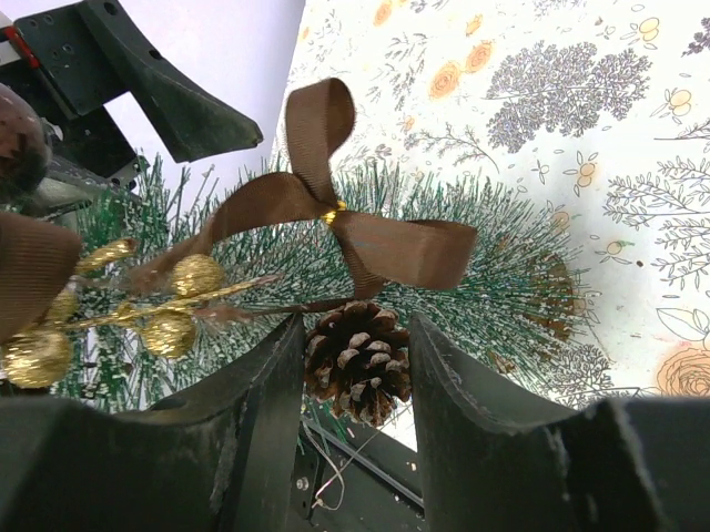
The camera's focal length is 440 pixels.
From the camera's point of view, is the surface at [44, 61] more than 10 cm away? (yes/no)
yes
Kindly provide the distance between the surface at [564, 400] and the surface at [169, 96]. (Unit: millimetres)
Estimated: 306 mm.
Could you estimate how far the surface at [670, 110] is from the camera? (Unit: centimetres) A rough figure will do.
Around 26 cm.
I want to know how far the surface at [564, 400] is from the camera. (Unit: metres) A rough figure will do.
It's about 0.27 m away.
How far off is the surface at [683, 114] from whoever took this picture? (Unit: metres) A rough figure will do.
I'd estimate 0.25 m.
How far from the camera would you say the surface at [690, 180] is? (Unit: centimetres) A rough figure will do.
I'd estimate 24 cm.
